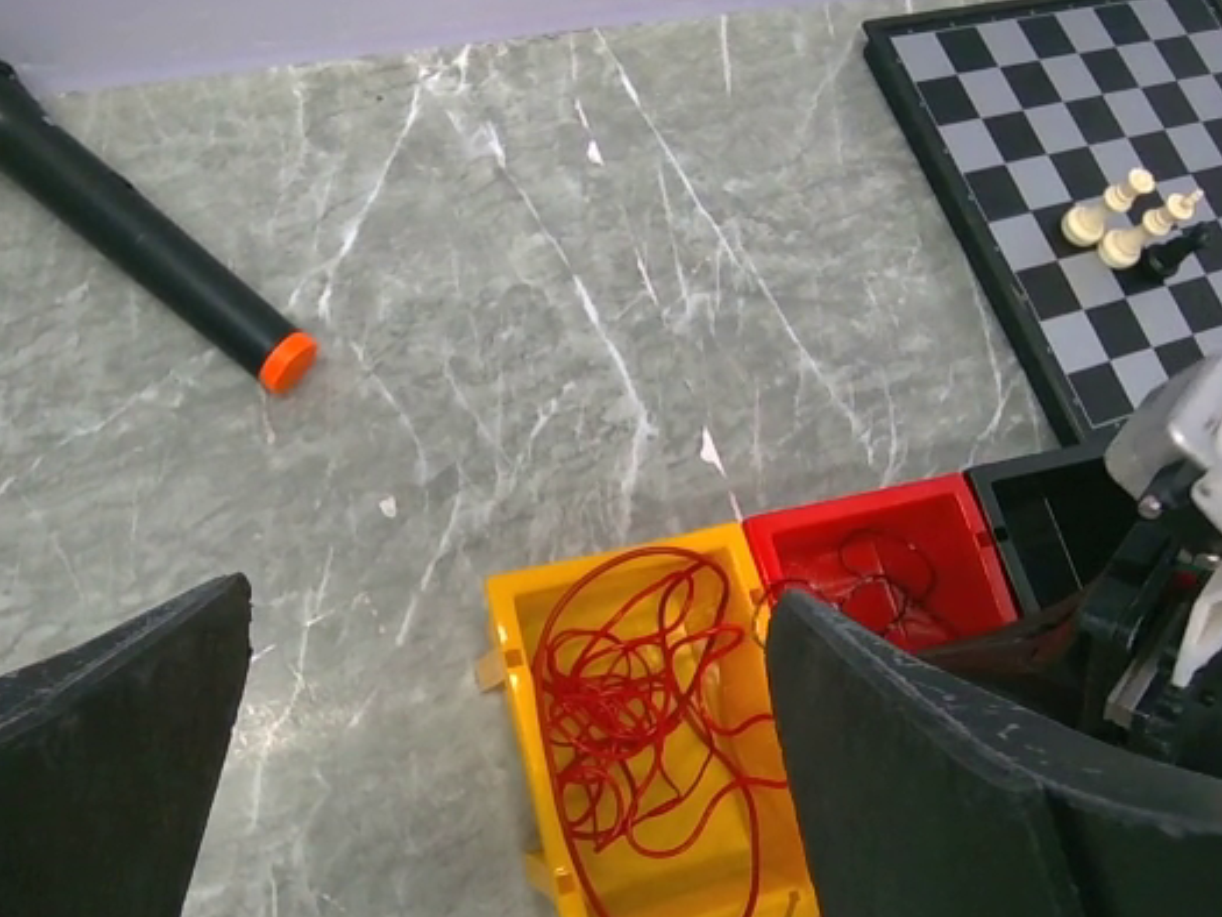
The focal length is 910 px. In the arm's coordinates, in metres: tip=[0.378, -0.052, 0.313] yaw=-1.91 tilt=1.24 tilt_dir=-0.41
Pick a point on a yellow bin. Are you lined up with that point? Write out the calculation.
Yellow bin: at (676, 904)
Going straight down, the gripper lands at: (408, 749)
Offset right in the image ≈ 0.123 m
Offset up in the image ≈ -0.066 m
Image right, in the arm's axes = (cos(yaw), sin(yaw)) = (cos(-1.91), sin(-1.91)) = (-0.333, -0.943)
Image up, in the arm's axes = (-sin(yaw), cos(yaw)) = (0.943, -0.333)
Move = offset right × image right + offset up × image up = 0.123 × (-0.333, -0.943) + (-0.066) × (0.943, -0.333) = (-0.103, -0.094) m
Goal = tip + move = (0.378, -0.052) + (-0.103, -0.094) = (0.275, -0.146) m
Distance to move = √((-0.103)² + (-0.094)²) = 0.139 m
Lined up (within 0.02 m)? 0.139 ≥ 0.02, so no
